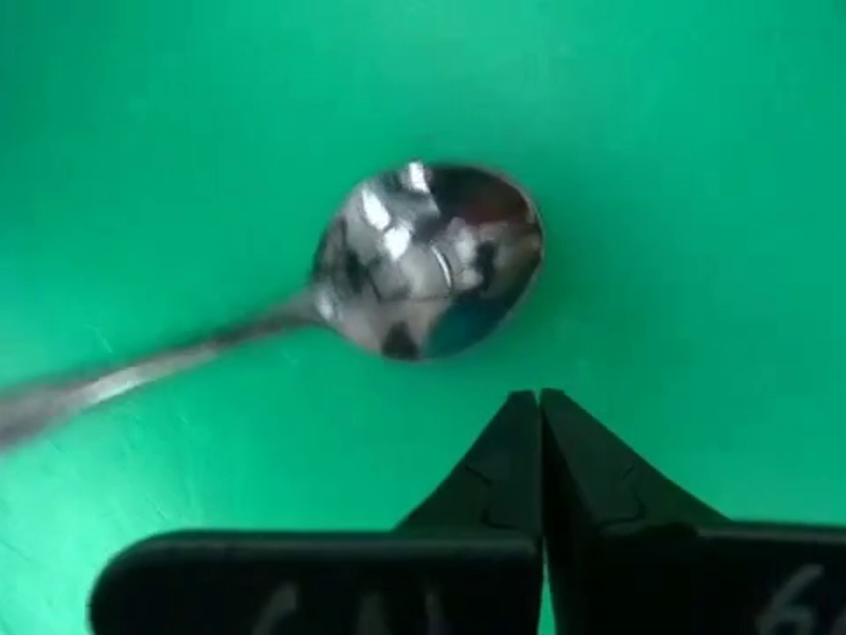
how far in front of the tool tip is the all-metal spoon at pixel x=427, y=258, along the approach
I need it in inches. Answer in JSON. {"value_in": 0.8}
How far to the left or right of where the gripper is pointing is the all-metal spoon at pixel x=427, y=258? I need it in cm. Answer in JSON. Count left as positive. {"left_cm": 2.0}
